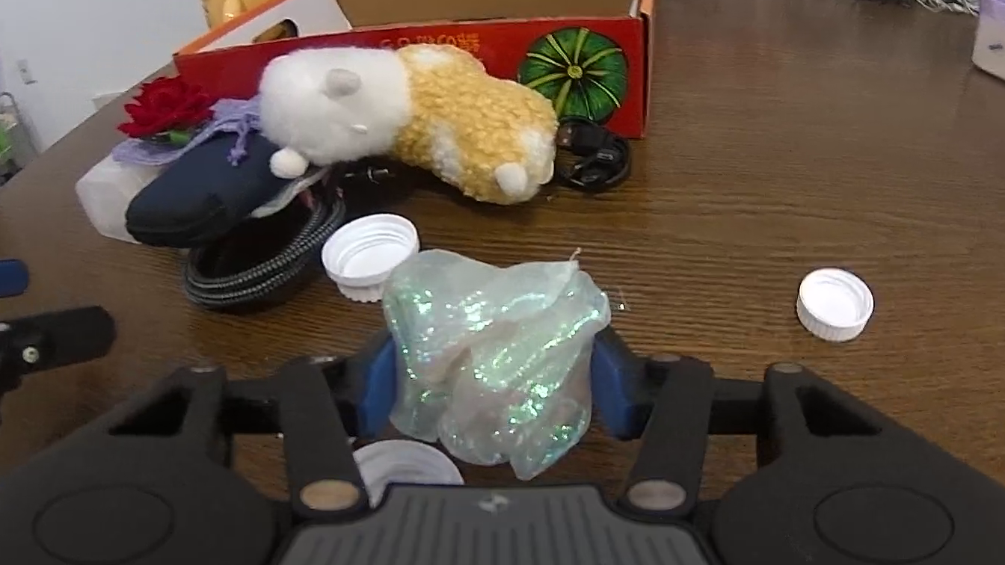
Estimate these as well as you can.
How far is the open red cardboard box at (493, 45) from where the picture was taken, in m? 0.286
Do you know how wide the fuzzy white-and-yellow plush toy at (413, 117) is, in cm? 5.7
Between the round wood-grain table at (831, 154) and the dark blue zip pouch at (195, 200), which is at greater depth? round wood-grain table
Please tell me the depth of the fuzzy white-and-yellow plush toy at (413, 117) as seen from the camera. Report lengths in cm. 24.2
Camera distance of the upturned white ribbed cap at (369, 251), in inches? 8.8
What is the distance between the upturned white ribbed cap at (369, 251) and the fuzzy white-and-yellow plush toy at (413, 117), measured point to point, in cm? 6.2
